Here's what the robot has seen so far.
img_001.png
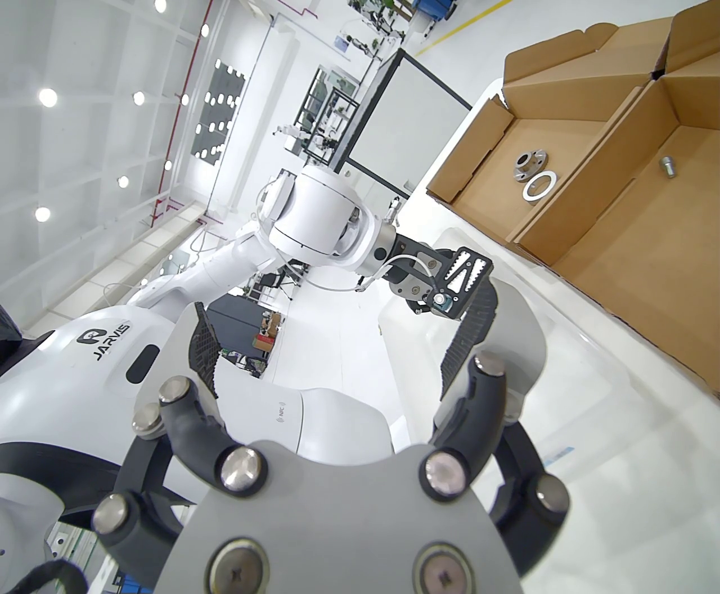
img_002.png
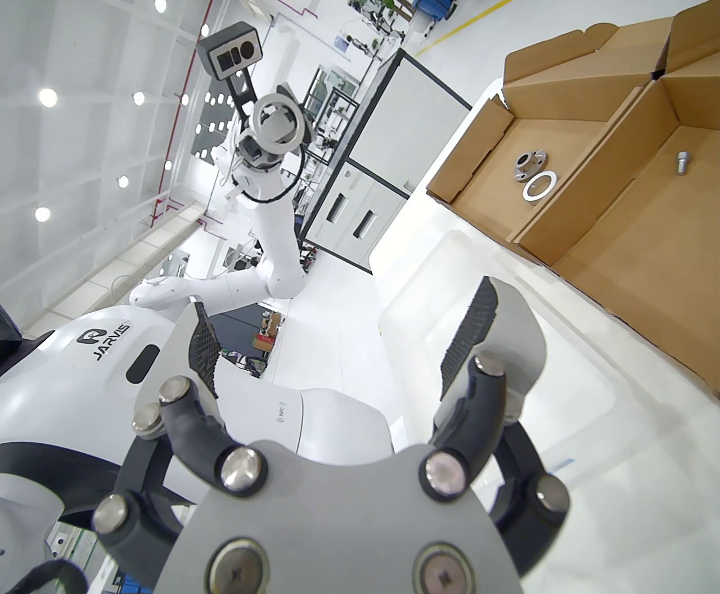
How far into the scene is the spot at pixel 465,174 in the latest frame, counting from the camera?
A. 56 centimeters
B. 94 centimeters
A
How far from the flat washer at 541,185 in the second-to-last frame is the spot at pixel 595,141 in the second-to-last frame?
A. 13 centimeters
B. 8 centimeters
A
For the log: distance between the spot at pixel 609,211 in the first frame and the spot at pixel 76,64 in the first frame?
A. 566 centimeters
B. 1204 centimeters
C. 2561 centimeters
A
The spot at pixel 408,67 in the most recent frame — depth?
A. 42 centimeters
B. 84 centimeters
B
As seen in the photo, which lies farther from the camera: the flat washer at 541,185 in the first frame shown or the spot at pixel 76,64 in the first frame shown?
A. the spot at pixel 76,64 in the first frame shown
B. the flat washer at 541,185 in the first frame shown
A
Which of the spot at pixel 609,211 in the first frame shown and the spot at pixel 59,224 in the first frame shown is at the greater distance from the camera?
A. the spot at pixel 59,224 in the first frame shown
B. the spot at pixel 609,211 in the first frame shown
A
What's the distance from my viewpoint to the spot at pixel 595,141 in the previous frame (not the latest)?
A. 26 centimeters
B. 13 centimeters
A
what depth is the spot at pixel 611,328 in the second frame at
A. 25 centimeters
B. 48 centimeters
A
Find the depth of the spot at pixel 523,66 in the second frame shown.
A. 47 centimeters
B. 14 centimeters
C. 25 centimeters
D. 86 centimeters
A
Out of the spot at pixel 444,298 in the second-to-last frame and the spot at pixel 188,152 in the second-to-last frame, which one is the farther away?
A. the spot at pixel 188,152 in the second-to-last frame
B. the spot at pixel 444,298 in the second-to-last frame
A
